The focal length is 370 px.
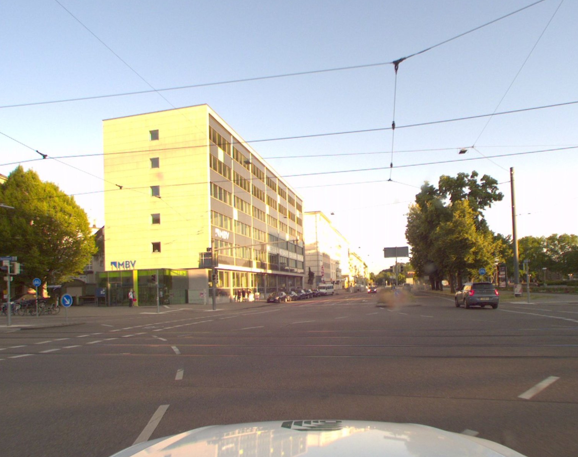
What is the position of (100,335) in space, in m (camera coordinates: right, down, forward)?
(-6.80, 3.85, 13.30)

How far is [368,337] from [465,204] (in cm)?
3687

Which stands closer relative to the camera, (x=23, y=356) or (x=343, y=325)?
(x=23, y=356)

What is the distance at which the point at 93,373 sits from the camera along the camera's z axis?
668cm

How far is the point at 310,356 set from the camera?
24.5ft

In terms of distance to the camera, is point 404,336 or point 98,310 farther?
point 98,310

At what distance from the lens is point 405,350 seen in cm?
784

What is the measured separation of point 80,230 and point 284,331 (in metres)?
40.3

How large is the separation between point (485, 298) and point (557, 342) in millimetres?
12773

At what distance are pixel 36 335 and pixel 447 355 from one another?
14.7m

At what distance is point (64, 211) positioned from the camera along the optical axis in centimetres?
4301

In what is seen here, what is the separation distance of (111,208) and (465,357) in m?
47.2

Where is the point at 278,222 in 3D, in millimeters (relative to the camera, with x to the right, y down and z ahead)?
(-1791, -985, 69944)

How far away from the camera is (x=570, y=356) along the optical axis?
6602 millimetres

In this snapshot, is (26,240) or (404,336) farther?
(26,240)

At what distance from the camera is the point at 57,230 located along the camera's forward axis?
42.1 meters

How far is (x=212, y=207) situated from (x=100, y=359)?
1456 inches

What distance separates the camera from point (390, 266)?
3030 centimetres

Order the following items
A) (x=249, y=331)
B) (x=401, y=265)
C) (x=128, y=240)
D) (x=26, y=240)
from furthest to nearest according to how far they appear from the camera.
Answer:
1. (x=128, y=240)
2. (x=26, y=240)
3. (x=401, y=265)
4. (x=249, y=331)

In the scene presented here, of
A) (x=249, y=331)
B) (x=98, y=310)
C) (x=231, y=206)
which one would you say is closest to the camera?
(x=249, y=331)

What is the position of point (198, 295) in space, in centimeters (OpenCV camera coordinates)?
(-1014, 760, 4182)

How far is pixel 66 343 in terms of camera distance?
11524mm

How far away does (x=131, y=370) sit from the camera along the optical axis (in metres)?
6.81
